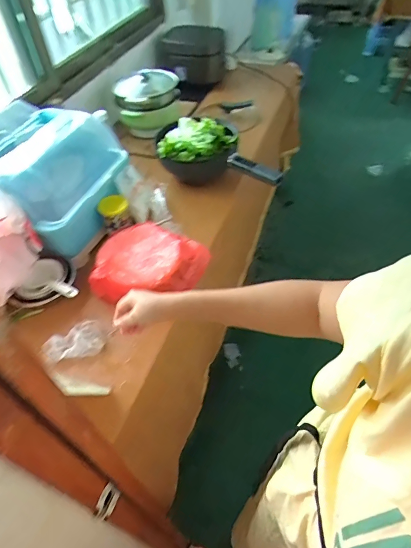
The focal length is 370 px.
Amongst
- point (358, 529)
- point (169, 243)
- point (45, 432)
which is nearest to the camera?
point (358, 529)

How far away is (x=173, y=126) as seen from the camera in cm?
127.4

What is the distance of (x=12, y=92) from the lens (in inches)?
44.91

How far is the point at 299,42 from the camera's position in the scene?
2320mm

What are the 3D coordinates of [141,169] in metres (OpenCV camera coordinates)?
(-0.223, -0.364, 1.284)

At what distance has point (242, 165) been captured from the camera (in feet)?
3.661

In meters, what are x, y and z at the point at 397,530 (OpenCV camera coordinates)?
(0.118, 0.157, 0.226)

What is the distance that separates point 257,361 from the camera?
1.623m

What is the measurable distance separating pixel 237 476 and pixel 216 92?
1.841m

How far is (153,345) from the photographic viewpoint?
0.864 meters

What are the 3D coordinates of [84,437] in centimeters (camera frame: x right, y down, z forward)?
(-11.6, 15.5, 35.1)

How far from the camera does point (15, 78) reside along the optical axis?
1167 mm

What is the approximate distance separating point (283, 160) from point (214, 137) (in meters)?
1.055

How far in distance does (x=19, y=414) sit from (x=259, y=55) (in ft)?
8.455

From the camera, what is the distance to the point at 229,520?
162.8 centimetres

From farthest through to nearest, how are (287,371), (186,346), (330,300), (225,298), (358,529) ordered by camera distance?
(287,371) > (186,346) > (225,298) > (330,300) > (358,529)

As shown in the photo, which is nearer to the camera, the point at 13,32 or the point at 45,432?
the point at 45,432

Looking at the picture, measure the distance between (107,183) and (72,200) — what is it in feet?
0.360

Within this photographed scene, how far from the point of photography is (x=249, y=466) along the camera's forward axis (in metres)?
1.677

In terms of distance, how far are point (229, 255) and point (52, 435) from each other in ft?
4.606

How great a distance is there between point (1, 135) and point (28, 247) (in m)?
0.306

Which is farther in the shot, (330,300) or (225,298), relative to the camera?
(225,298)

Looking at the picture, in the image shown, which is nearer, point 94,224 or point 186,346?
point 94,224
